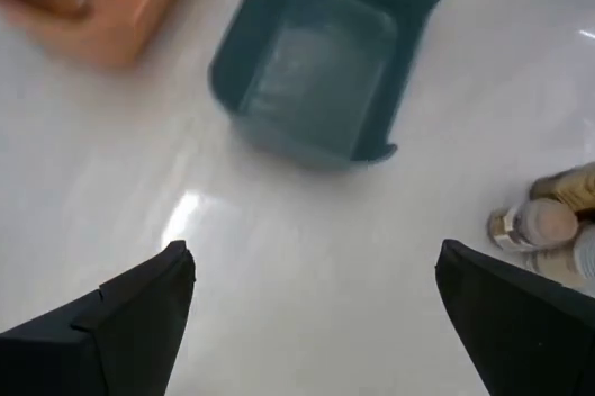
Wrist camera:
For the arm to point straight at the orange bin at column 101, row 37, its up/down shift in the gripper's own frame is 75 mm up.
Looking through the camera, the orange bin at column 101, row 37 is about 266 mm away.
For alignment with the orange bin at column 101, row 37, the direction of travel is left.
